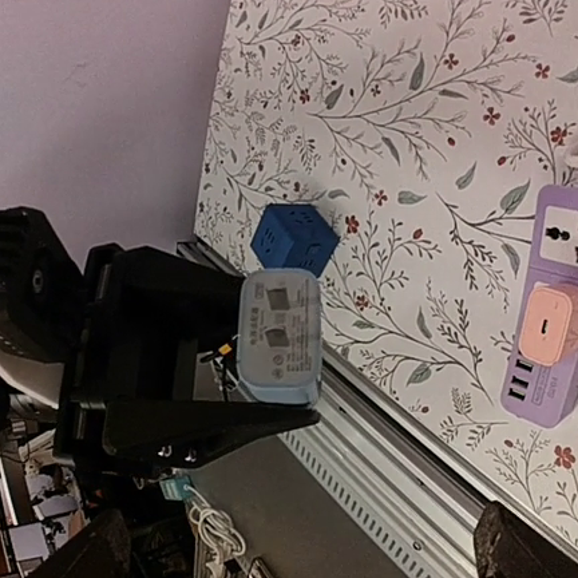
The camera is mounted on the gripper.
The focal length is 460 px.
Operator: Going by the photo, to move the dark blue cube at (x=296, y=238) to where the purple power strip is, would you go right or left?
Robot: Right
Operator: If the robot picked up the dark blue cube at (x=296, y=238), which horizontal direction would it need to carry it to reach the pink plug?
Robot: Right
Operator: Imagine the robot picked up the purple power strip and placed it at the dark blue cube at (x=296, y=238). Would it have moved the object closer to the camera or farther from the camera?
Robot: Farther
Operator: To reach where the dark blue cube at (x=296, y=238) sits, must the pink plug move closer to the camera or farther from the camera?
Robot: Farther
Operator: Which vertical image direction should the gripper follow to line up with the purple power strip?
Robot: Up
Operator: To get to the pink plug, does the purple power strip need to travel up or down in the frame?
Robot: Down
